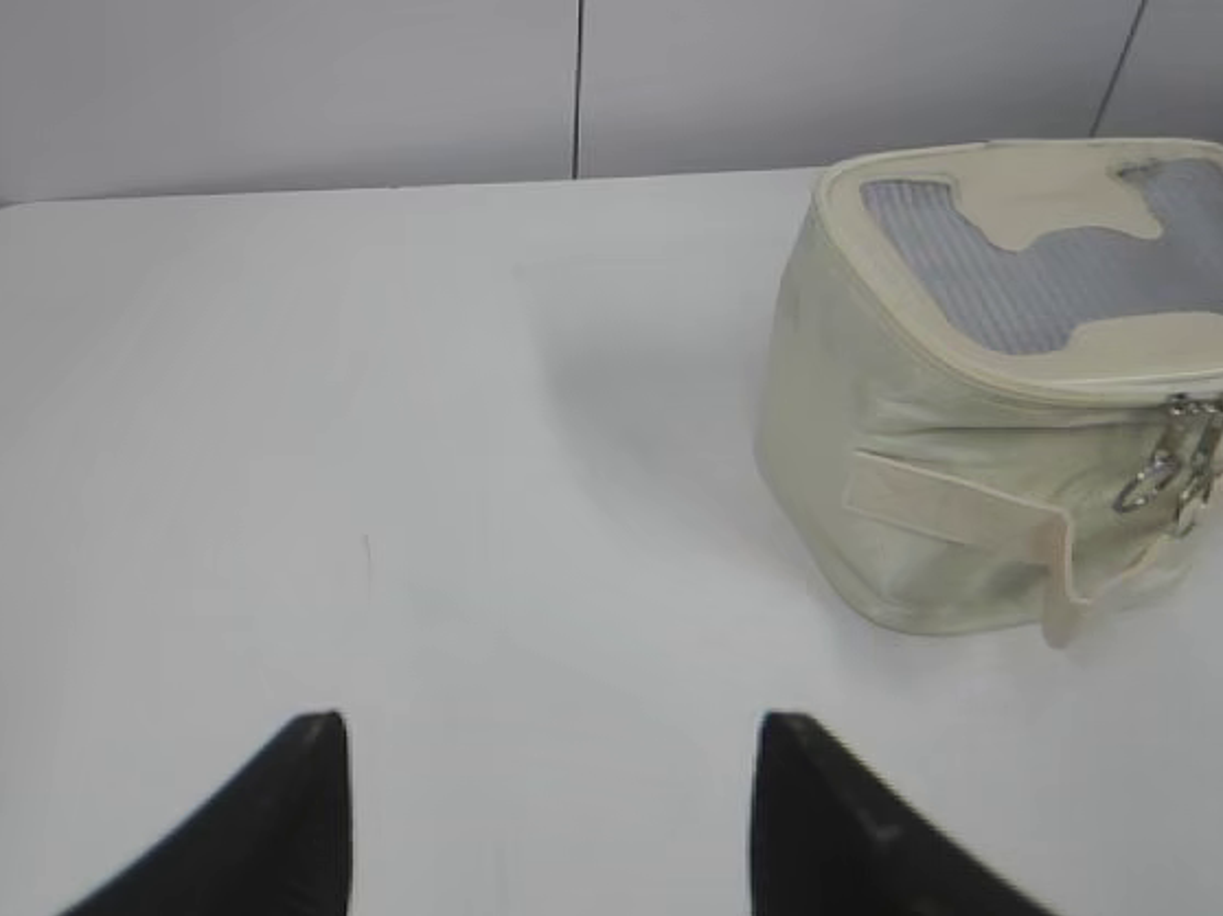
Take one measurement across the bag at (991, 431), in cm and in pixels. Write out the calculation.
Actual span ≈ 19.4 cm
Opposite edges: (991, 143), (991, 627)
Apparent span = 627 − 143 = 484 px
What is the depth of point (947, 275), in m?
0.384
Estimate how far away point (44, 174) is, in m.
0.705
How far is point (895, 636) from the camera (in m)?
0.446
